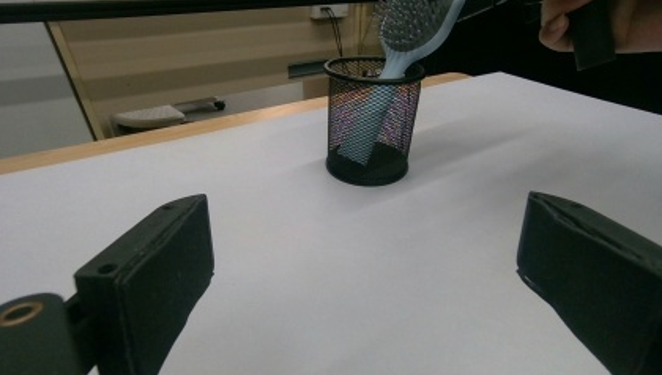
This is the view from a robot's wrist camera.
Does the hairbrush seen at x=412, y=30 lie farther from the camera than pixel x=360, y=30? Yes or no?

No

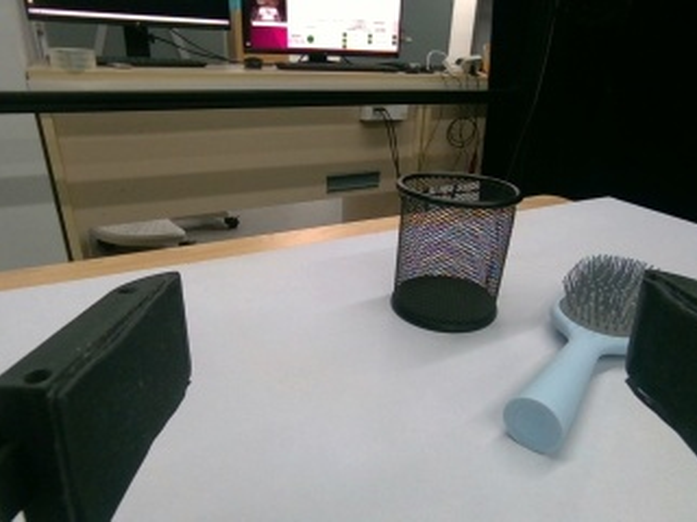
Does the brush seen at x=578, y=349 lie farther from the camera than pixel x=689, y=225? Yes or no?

No

